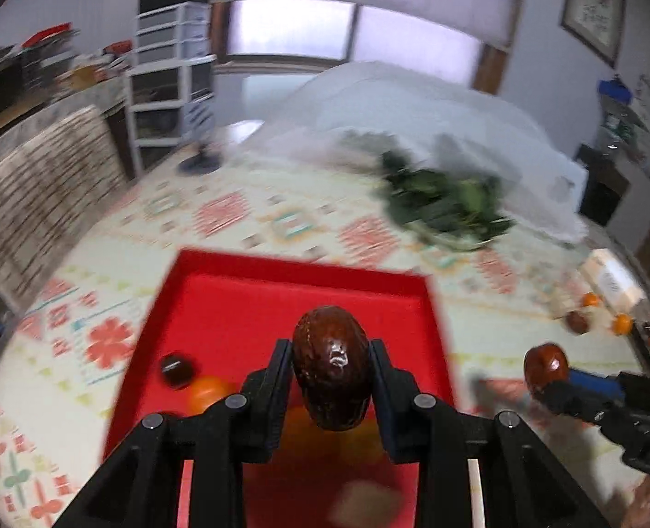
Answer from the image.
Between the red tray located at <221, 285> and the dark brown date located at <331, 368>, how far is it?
Best guess: 18.1 cm.
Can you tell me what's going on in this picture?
A black gripper holds a shiny, dark brown, date-like fruit above a red tray on a table with a patterned cloth, with leafy greens and a sheer white cover behind it.
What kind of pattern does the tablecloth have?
Colourful geometric and floral motifs
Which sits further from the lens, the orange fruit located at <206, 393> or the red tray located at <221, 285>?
The red tray is the more distant one.
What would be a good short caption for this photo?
Gripper holding a brown fruit over a tray
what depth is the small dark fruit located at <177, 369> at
Looks like 16.3 cm.
